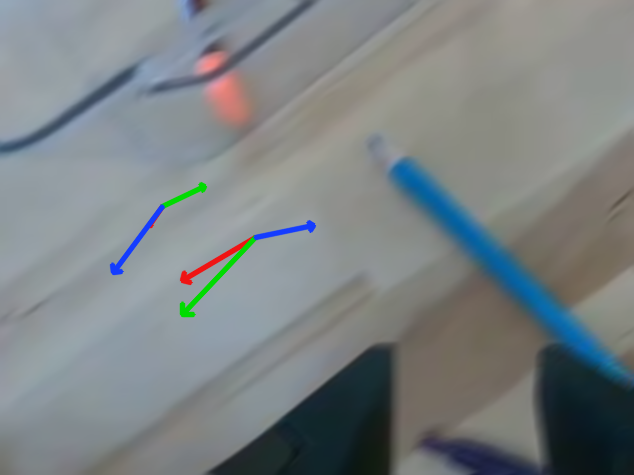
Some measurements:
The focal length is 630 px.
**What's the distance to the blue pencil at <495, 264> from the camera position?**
226 mm

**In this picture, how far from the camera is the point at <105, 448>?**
261 mm

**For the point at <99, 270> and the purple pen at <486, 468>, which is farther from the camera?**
the point at <99, 270>

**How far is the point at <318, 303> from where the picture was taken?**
245 mm

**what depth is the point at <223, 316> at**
252 mm

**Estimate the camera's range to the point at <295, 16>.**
250 mm

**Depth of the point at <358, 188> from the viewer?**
243 mm

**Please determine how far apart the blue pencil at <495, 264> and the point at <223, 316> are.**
107 mm

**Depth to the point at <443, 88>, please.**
237 mm

